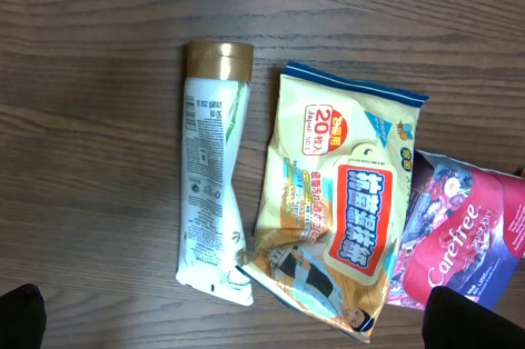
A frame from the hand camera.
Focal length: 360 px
the yellow packet at 339,157 lateral side relative to the gripper: right
fingertips to the shiny gold cap (millimetres): 188
remaining TCP advance to the yellow packet at 339,157 (millimetres): 186
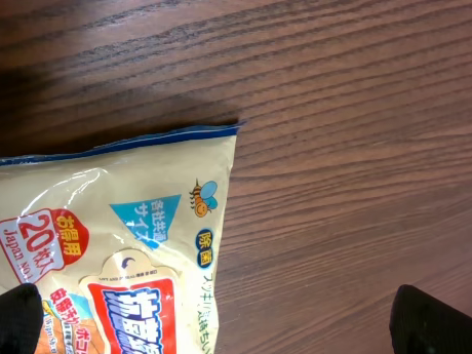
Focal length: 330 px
the snack bag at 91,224 lateral side relative to the gripper: left
remaining TCP advance to the snack bag (millimetres): 51
